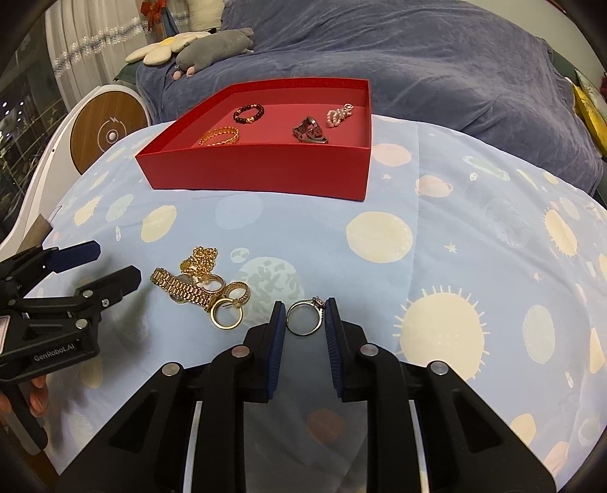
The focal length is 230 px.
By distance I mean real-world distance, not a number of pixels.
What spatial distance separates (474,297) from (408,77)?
28.45 inches

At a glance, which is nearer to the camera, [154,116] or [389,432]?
[389,432]

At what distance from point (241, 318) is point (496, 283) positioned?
0.182 metres

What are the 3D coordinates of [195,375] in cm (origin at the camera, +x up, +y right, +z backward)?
(-4.5, -3.8, -6.6)

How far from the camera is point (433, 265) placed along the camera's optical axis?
14.5cm

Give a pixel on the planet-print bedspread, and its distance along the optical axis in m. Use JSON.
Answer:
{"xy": [379, 235], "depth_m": 0.165}

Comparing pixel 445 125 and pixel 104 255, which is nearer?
pixel 104 255

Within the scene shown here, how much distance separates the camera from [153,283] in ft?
0.503

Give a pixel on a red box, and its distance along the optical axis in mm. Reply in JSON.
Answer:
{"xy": [258, 170], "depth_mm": 184}

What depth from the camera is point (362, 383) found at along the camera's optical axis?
65 millimetres

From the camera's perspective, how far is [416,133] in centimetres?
25.3

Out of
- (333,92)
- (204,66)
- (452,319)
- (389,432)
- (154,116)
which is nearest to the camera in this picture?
(389,432)

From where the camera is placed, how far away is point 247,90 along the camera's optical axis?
1.085 ft

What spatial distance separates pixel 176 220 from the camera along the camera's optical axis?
19.4 centimetres

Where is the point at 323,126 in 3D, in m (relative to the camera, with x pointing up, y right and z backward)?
(0.156, 0.025, -0.277)

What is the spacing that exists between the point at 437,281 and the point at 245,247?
0.452 feet

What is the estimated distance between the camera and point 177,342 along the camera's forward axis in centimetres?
12.7

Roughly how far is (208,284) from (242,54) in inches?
50.87

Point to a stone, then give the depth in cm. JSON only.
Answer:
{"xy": [318, 303], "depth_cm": 13.7}

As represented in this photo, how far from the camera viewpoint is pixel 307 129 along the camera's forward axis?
0.256 metres
